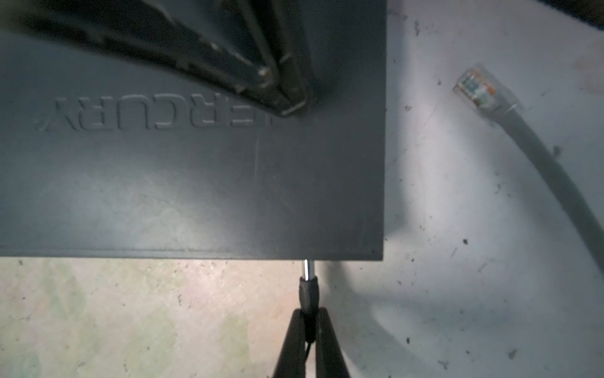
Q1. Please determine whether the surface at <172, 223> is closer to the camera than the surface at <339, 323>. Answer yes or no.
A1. Yes

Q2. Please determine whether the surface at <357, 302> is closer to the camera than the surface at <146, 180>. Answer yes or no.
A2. No

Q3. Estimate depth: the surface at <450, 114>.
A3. It's about 0.098m away.

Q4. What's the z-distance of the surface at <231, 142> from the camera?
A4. 0.084m.

